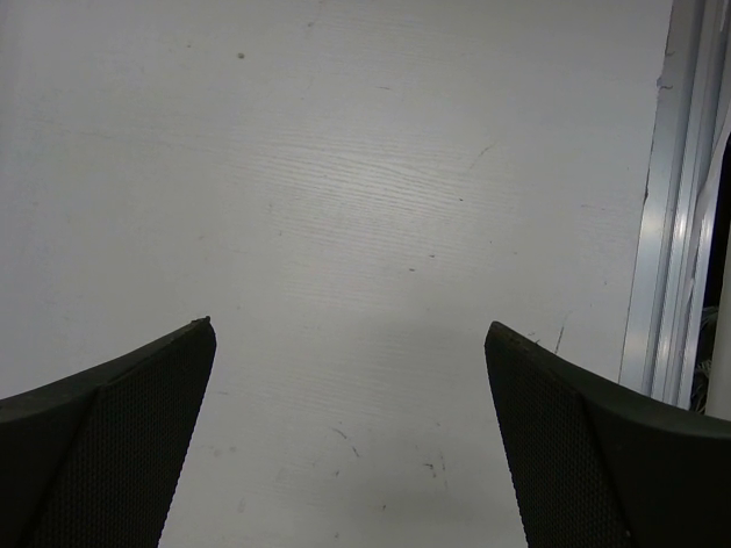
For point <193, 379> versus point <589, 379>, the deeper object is point <193, 379>.
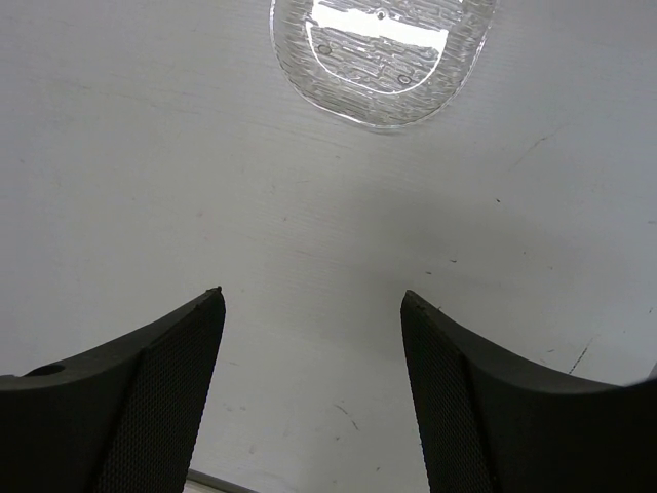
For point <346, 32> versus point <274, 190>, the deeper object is point <274, 190>.
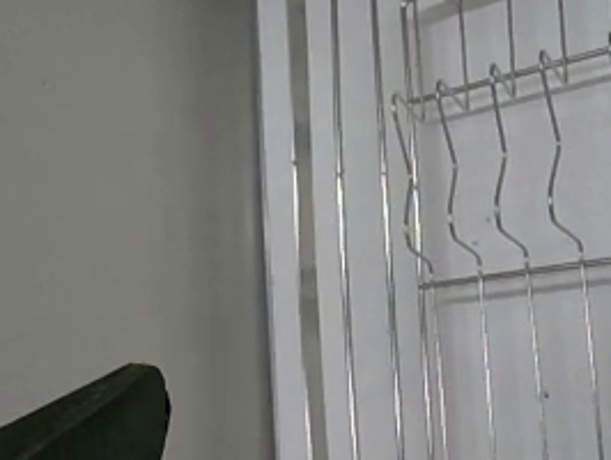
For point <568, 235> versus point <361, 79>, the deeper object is point <361, 79>.
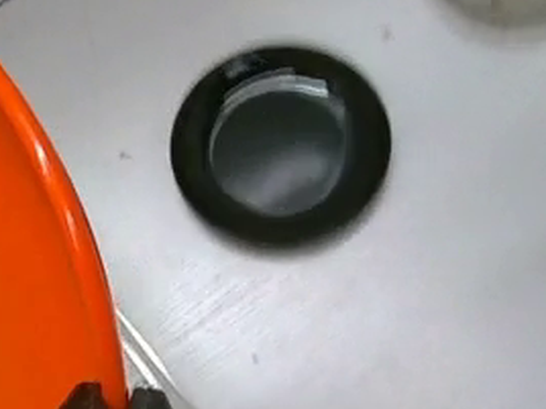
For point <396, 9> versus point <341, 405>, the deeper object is point <396, 9>.
